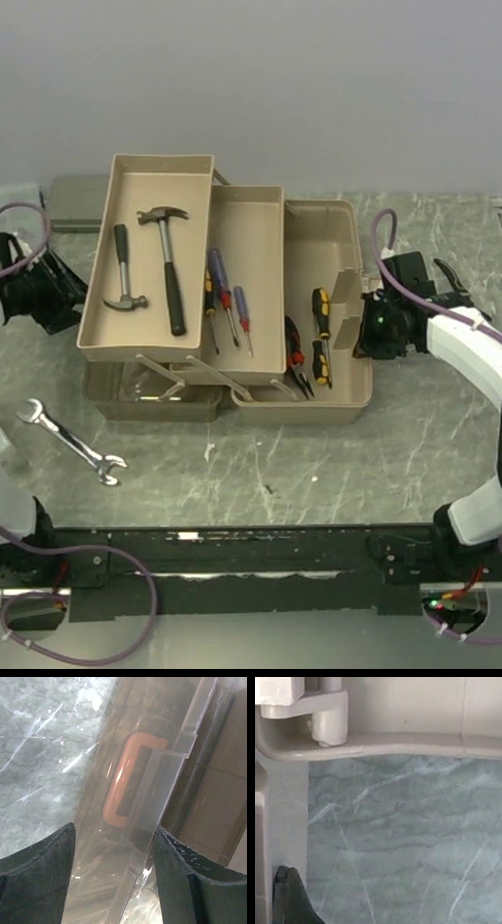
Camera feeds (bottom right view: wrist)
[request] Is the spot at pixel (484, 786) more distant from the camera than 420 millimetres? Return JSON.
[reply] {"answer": false}
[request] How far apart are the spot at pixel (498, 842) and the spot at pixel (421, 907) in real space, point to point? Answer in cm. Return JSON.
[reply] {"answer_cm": 4.0}
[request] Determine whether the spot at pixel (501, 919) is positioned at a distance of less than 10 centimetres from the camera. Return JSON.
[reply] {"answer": false}
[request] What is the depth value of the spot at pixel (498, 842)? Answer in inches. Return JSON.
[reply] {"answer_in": 7.9}
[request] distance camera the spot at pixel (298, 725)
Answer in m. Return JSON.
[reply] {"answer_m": 0.111}
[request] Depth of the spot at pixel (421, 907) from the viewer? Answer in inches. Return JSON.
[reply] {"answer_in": 8.4}
